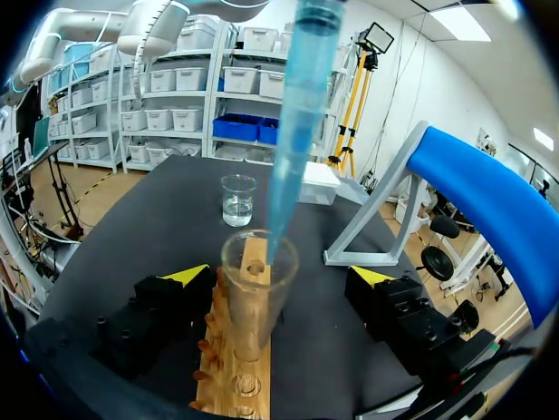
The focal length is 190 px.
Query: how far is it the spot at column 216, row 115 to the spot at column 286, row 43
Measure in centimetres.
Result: About 98.4 centimetres.
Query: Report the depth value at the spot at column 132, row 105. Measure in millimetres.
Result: The camera is 1679 millimetres from the spot at column 132, row 105.
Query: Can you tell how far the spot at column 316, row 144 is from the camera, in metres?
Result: Estimated at 1.961 metres.
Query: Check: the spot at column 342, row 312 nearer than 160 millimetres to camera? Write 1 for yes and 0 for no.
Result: 0
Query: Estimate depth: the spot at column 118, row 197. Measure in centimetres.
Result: 142.1 centimetres or so.
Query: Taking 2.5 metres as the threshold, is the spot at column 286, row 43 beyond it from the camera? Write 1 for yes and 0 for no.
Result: 0
